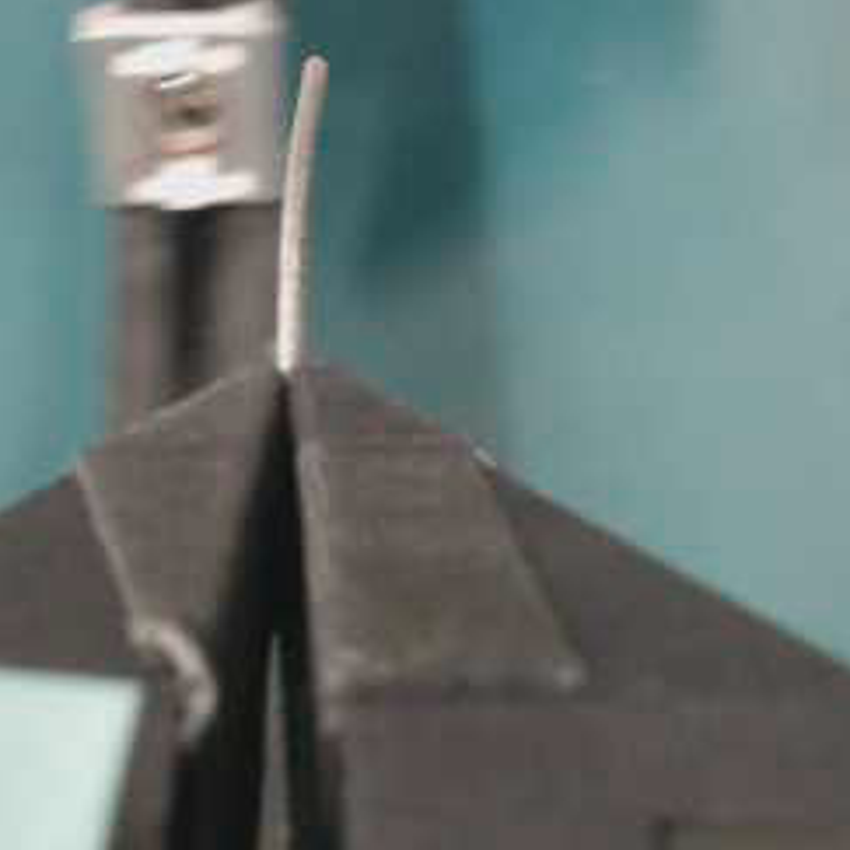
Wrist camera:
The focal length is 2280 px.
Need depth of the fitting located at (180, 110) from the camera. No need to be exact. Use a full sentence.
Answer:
The range from the camera to the fitting located at (180, 110) is 25 centimeters.
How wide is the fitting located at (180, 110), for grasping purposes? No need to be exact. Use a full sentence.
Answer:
To fit around the fitting located at (180, 110), the fingers should spread 2 centimeters.
